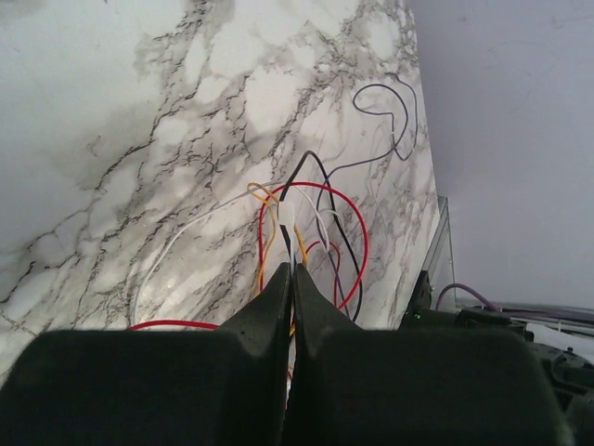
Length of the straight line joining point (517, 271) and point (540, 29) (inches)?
18.0 inches

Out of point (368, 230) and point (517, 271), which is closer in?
Point (368, 230)

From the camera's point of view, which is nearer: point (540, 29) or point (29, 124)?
Point (29, 124)

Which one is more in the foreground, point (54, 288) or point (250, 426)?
Point (250, 426)

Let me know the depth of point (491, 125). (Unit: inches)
24.5 inches

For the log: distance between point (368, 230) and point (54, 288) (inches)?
12.2 inches

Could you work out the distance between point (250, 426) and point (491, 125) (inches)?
27.4 inches

